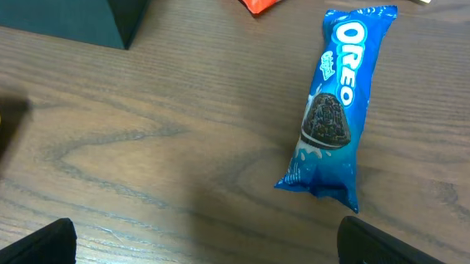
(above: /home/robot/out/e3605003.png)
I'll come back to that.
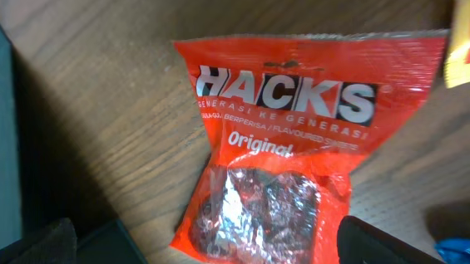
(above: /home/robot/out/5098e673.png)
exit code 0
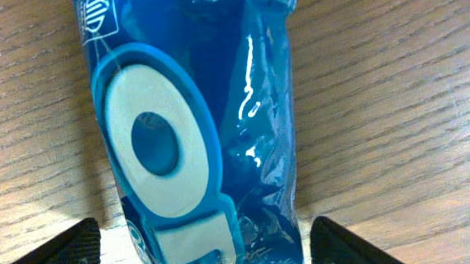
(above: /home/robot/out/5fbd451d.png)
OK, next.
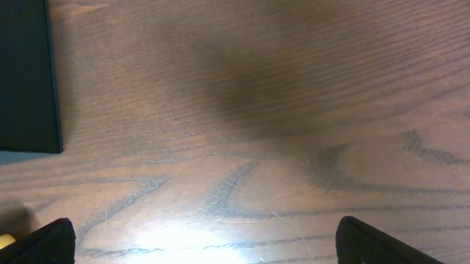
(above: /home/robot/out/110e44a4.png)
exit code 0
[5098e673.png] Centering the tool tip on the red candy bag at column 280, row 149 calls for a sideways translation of 3.8 cm to the right.
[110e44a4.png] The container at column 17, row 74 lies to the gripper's left.
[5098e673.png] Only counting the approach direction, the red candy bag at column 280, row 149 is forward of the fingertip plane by 4.9 cm.
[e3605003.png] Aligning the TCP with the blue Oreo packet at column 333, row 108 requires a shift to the right.
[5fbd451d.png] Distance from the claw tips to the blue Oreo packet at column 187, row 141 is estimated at 5.8 cm.
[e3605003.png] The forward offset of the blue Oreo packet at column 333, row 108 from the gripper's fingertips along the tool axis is 11.0 cm.
